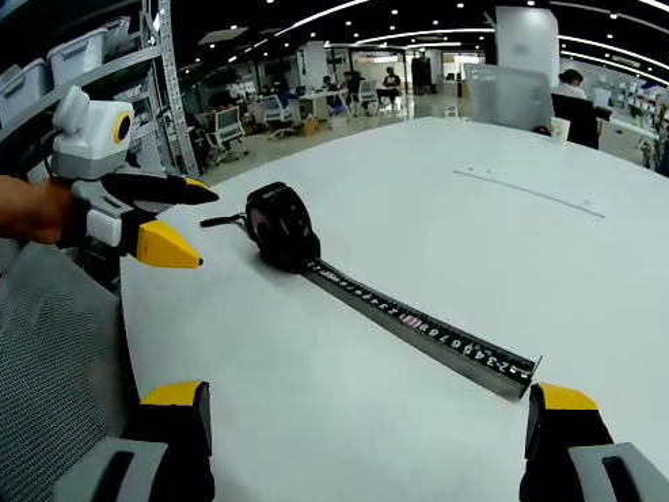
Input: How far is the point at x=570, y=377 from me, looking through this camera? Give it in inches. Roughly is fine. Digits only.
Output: 6
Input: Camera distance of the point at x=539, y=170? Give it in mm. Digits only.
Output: 476
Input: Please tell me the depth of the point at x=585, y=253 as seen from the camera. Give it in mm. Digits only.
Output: 251
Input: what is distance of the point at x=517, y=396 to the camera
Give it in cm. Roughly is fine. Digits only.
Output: 15
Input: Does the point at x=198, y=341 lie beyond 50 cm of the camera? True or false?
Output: False
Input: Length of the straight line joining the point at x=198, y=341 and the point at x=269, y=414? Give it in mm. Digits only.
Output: 108
